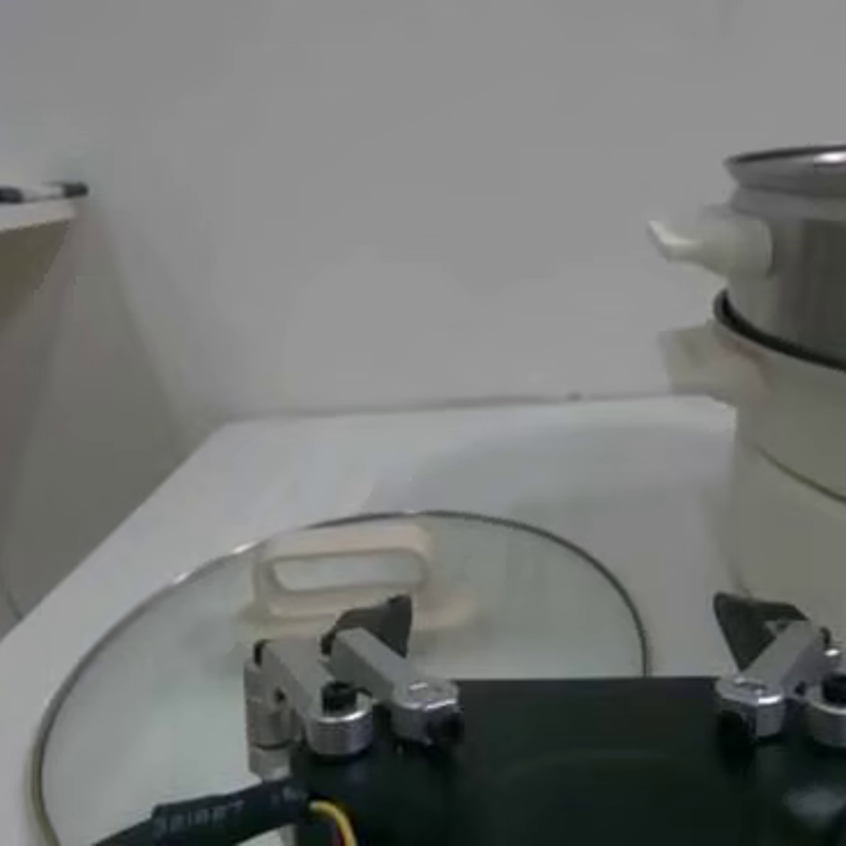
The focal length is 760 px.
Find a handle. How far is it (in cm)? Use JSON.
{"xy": [716, 240], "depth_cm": 31.8}
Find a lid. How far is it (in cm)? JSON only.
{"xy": [523, 605], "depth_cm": 40.8}
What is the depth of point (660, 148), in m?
0.618
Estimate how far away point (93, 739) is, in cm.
33.5
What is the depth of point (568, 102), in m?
0.608
